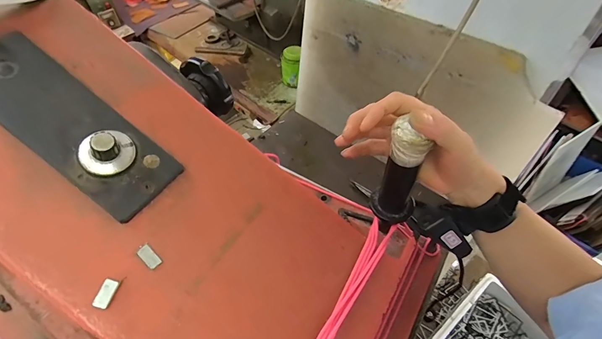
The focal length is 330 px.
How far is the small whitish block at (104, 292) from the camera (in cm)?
24.4
